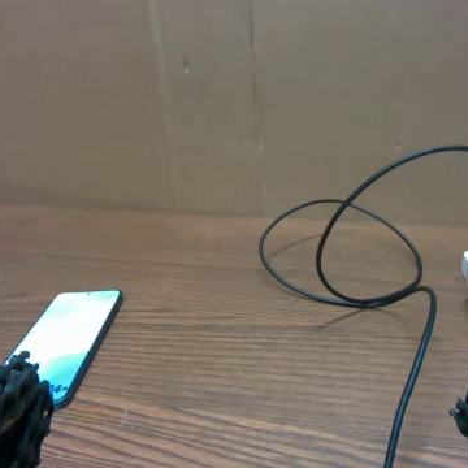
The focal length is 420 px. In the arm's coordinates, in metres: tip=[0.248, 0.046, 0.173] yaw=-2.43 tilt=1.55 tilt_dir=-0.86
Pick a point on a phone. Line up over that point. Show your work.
Phone: pixel (63, 339)
Spot straight below the gripper: below the image
Error right in the image ~ -0.196 m
Error up in the image ~ 0.239 m
Image right, in the arm's axes = (cos(yaw), sin(yaw)) = (cos(-2.43), sin(-2.43)) = (-0.757, -0.653)
Image up, in the arm's axes = (-sin(yaw), cos(yaw)) = (0.653, -0.757)
Move = error right * image right + error up * image up = -0.196 * (-0.757, -0.653) + 0.239 * (0.653, -0.757) = (0.304, -0.053) m
New position = tip + move = (0.248, 0.046) + (0.304, -0.053) = (0.552, -0.007) m
Length of the move = sqrt(0.304**2 + (-0.053)**2) = 0.309 m
Lined up already (within 0.02 m)? 0.309 >= 0.02, so no
